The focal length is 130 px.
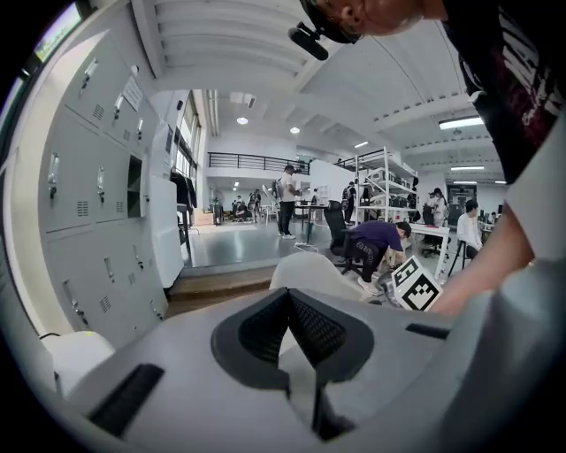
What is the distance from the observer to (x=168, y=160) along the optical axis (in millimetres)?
1667

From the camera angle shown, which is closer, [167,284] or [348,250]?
[167,284]

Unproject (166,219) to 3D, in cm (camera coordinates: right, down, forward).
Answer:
(-110.5, -4.6, 101.2)

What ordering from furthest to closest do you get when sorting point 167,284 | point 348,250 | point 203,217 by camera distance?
point 203,217 > point 348,250 > point 167,284

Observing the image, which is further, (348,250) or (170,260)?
(348,250)

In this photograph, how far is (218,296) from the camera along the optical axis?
3.241 ft

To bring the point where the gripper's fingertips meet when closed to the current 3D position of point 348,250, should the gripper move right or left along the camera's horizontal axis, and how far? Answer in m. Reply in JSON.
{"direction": "right", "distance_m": 0.815}

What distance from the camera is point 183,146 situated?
8.857ft

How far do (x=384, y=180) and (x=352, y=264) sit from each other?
1.390 metres

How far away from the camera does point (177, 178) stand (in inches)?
76.26

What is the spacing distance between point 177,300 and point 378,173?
3066mm

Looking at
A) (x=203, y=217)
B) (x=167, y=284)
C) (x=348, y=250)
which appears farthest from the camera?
(x=203, y=217)

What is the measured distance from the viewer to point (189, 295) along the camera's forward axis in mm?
984

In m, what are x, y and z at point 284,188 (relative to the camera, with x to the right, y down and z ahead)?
(-0.004, -0.722, 2.623)

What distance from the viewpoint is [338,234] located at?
1.776 m

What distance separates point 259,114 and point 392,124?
4.541m

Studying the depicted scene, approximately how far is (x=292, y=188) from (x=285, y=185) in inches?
6.59

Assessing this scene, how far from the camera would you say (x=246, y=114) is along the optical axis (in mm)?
4174

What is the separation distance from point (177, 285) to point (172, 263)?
0.753 feet

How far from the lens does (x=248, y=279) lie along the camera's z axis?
1.113 metres

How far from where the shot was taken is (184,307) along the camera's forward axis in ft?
3.024

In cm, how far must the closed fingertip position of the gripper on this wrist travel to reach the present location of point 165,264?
136.3

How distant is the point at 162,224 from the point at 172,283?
1.871ft

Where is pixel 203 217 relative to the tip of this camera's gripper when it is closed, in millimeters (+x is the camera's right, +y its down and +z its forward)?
(-2678, -303, 3910)

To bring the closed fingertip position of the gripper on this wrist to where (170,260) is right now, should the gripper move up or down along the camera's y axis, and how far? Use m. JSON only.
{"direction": "down", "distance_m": 0.287}

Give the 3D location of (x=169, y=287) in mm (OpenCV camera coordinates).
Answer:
(-1041, 565, 917)
